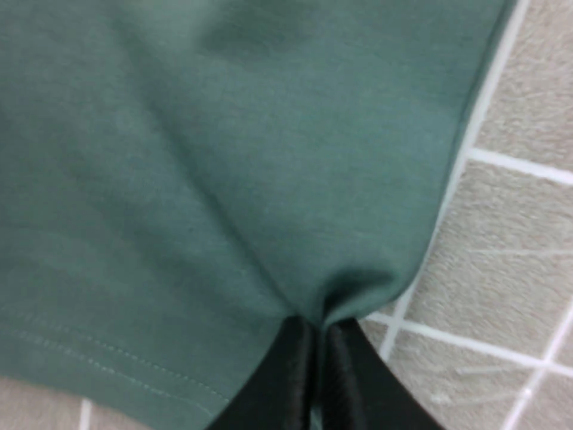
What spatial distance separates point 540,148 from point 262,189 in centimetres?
6.2

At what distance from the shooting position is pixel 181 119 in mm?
121

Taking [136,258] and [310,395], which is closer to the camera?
[310,395]

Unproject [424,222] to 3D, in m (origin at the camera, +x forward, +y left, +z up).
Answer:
(0.123, -0.032, -0.002)

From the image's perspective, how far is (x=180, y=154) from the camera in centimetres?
12.5

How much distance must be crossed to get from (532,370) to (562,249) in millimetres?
35

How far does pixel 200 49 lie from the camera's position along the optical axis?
0.115 m

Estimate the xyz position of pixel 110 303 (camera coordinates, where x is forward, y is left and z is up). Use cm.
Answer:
(14.5, 4.7, -2.3)

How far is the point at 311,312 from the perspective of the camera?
129 mm

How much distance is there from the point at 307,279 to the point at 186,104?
48 mm

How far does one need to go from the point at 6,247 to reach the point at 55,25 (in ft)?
0.196

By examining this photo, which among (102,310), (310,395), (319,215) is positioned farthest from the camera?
(102,310)

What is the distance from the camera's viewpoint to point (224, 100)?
0.118 meters

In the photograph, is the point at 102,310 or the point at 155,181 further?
the point at 102,310

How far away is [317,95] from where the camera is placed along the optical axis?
0.116m

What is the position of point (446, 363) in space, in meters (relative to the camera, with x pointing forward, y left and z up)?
(0.141, -0.042, -0.039)

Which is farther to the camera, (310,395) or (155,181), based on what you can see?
(155,181)

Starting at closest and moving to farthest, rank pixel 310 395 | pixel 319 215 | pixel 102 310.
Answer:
pixel 310 395
pixel 319 215
pixel 102 310

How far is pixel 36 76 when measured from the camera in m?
0.122

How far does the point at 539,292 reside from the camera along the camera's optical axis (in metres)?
0.129

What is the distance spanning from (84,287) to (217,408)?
4.9 cm

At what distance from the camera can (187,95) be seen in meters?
0.118

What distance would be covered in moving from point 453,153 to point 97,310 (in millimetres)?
100
